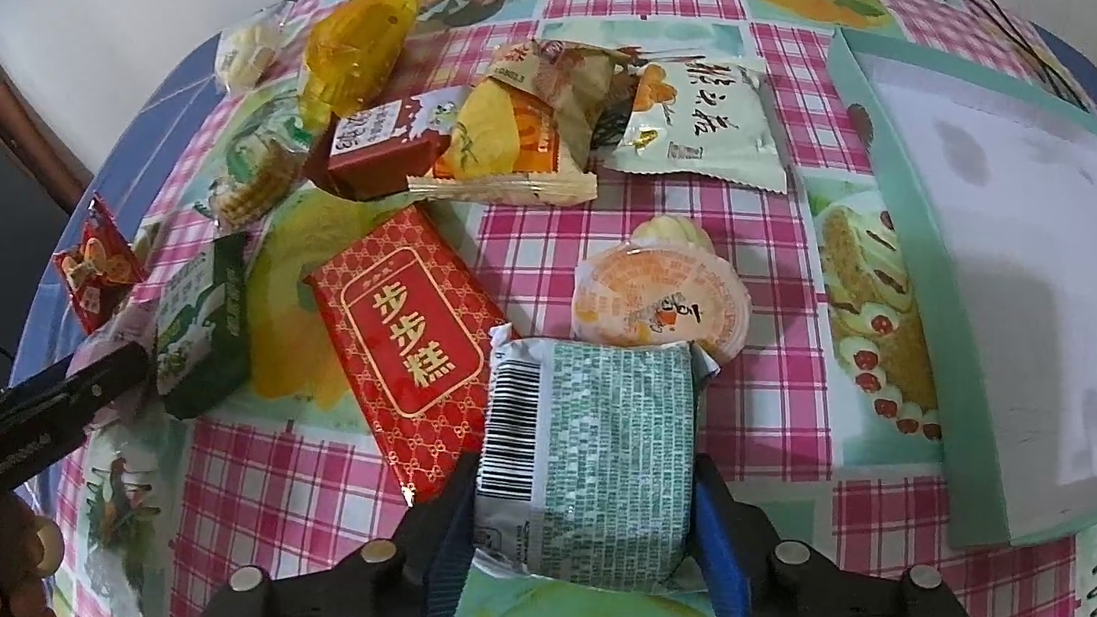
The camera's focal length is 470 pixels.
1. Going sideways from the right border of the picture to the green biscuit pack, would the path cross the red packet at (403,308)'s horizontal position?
Yes.
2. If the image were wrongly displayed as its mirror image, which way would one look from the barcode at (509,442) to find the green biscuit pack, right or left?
Right.
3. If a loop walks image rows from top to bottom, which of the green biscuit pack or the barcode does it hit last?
The barcode.
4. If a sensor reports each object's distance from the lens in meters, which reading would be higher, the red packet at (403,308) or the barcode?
The red packet.
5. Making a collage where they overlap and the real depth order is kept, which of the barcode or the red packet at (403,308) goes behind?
The red packet.
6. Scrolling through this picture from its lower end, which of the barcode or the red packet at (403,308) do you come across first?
The barcode.
